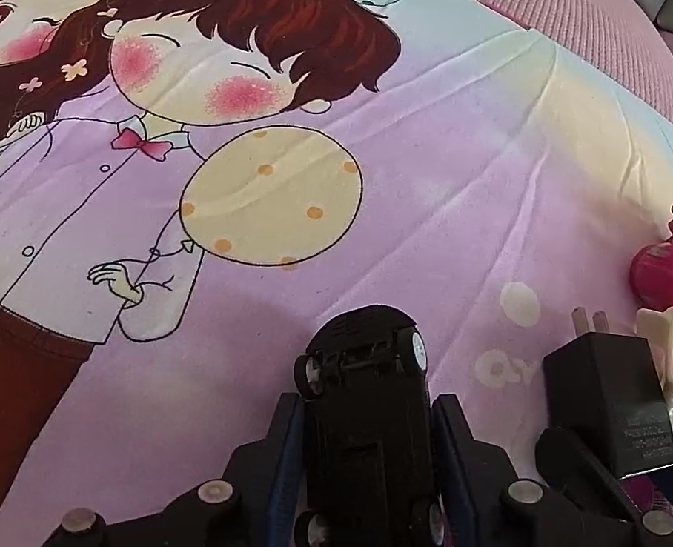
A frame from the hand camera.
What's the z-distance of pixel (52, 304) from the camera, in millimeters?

120 millimeters.

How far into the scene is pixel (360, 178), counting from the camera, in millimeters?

169 millimeters.

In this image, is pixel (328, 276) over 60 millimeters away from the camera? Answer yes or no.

Yes.

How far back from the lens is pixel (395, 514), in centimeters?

9 centimeters.

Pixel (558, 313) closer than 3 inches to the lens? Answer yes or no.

No.

